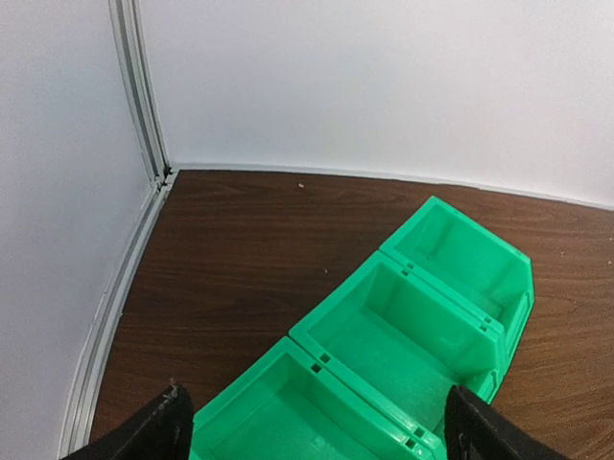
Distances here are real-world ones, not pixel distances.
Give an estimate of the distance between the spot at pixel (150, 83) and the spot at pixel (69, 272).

That's roughly 0.296m.

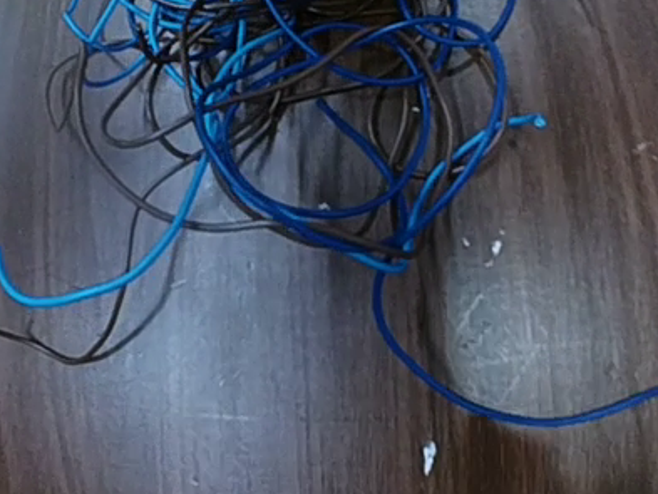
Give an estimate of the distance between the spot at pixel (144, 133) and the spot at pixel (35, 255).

That's roughly 0.058m.

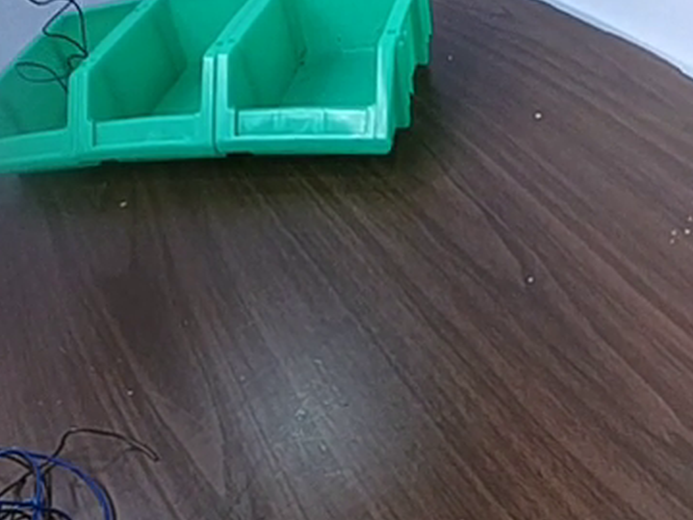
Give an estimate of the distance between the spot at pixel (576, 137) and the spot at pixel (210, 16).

That's roughly 0.331m.

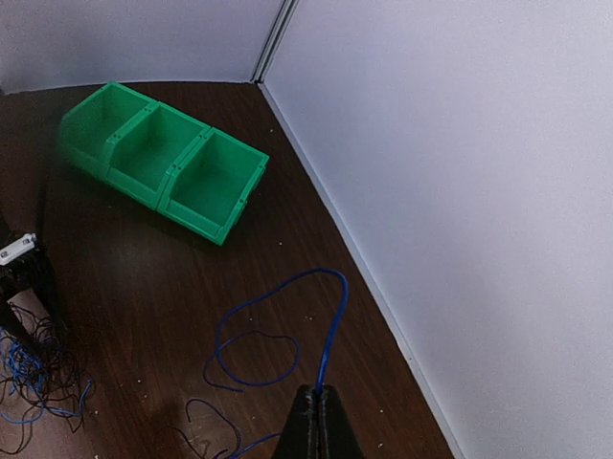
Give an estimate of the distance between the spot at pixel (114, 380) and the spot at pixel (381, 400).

That's roughly 0.411m.

